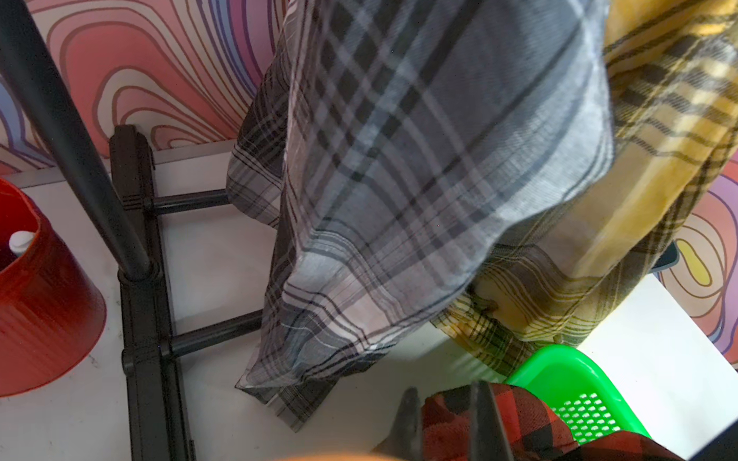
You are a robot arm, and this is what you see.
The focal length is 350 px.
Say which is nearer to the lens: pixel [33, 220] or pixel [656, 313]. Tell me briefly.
Pixel [33, 220], I think.

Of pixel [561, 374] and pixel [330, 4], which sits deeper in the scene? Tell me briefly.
Pixel [561, 374] lies farther out.

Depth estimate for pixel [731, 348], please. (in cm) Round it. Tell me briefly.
The camera is 58 cm from pixel [731, 348].

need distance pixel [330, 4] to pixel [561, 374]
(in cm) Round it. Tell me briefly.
My estimate is 44 cm.

